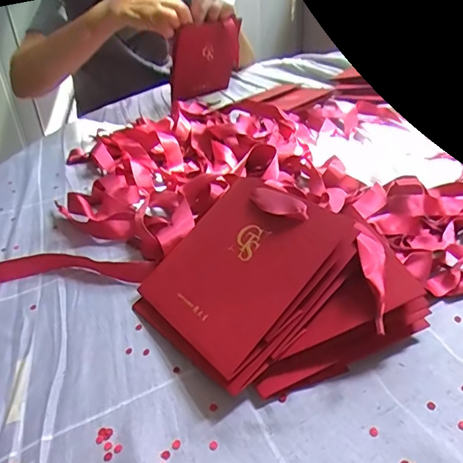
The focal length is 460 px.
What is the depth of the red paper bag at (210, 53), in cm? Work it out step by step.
Edges: (241, 19), (172, 103)
True span ≈ 19.9 cm
Span in pixels = √((241 - 172)² + (103 - 19)²) = 109 px
Depth = focal length · true span / span in pixels = 460 · 19.9 / 109 = 84.0 cm
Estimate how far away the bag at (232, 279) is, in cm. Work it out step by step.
Edges: (316, 204), (198, 351)
True span ≈ 15.0 cm
Span in pixels = √((316 - 198)² + (351 - 204)²) = 189 px
Depth = focal length · true span / span in pixels = 460 · 15.0 / 189 = 36.5 cm
